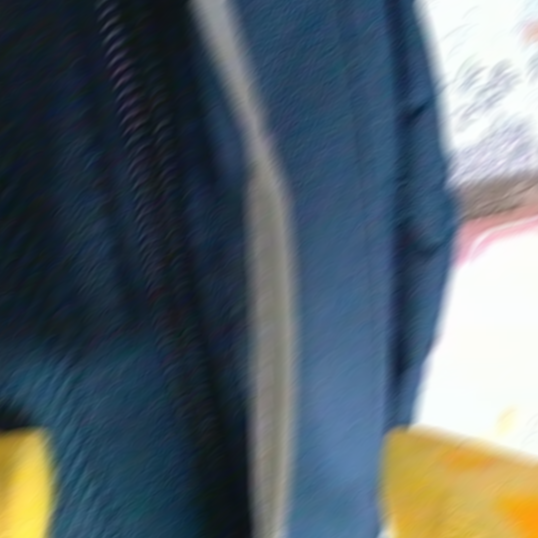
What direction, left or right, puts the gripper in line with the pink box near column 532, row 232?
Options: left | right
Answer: right
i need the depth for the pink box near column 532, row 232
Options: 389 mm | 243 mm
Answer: 389 mm
